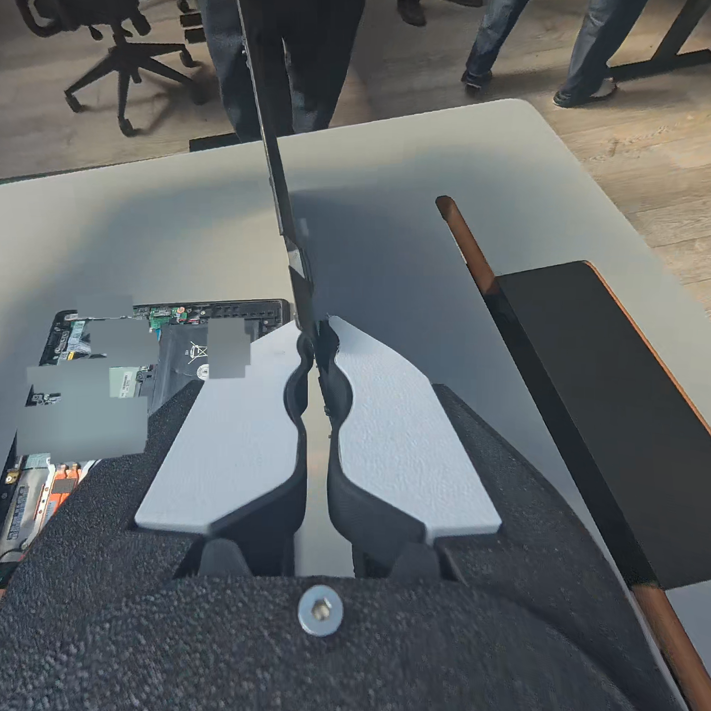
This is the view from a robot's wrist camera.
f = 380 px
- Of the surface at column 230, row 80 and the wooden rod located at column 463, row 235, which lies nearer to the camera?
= wooden rod located at column 463, row 235
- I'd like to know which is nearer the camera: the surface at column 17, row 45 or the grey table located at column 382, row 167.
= grey table located at column 382, row 167
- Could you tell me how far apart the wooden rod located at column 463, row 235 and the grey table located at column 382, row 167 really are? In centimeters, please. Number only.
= 13.3
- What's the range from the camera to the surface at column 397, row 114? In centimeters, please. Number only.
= 177.2
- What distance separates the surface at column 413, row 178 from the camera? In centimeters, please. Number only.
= 43.6
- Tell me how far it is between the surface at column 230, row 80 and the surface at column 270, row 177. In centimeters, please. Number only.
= 118.4
